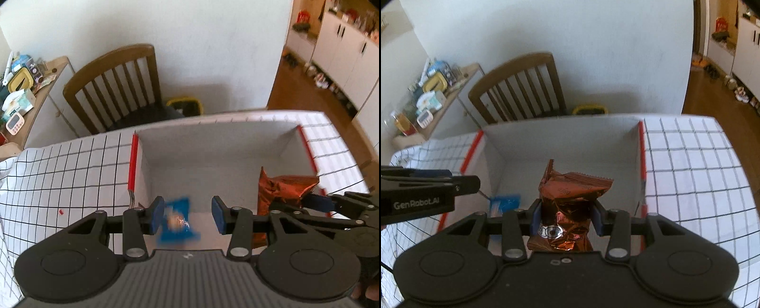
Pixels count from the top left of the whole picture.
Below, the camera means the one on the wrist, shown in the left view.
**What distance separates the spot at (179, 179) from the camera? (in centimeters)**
Estimated at 33.6 cm.

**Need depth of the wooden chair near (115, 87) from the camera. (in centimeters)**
I'd estimate 77.7 cm.

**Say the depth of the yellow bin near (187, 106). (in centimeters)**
About 113.7 cm from the camera.

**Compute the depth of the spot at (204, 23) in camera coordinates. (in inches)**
Estimated at 28.4 in.

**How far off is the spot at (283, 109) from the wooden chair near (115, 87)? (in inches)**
approx 57.6 in

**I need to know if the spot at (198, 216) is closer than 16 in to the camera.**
yes

